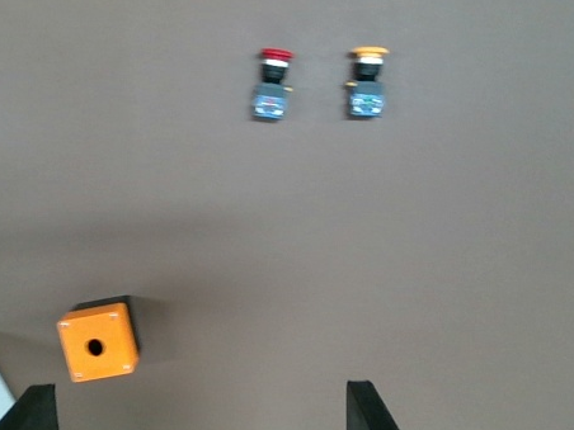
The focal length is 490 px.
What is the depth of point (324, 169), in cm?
59.7
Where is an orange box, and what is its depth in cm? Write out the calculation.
Position in the image: (99, 344)
Opposite edges: (62, 346), (133, 333)
Size in pixels = √((133 − 62)² + (346 − 333)²) = 72 px
Actual size ≈ 8.2 cm
Distance from the camera = focal length × actual size / size in pixels = 490 × 8.2 / 72 = 55.8 cm
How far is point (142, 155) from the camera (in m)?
0.598
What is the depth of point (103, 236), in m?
0.615
